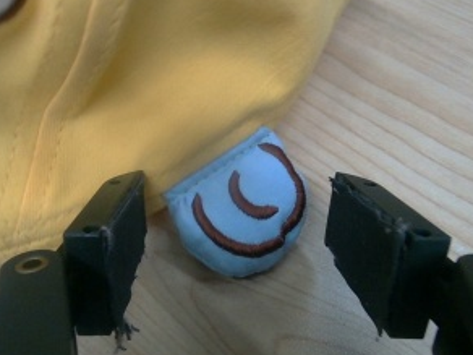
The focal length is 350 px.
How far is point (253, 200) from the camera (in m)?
0.111
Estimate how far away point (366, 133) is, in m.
0.144
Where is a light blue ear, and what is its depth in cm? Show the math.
Location: (237, 203)
Edge pixels: (189, 248), (298, 176)
Size in the image = sqrt((298 - 189)**2 + (248 - 176)**2) = 131 px
Real size ~ 4.2 cm
Depth = focal length * real size / size in the image = 350 * 4.2 / 131 = 11.2 cm
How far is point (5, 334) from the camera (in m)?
0.050
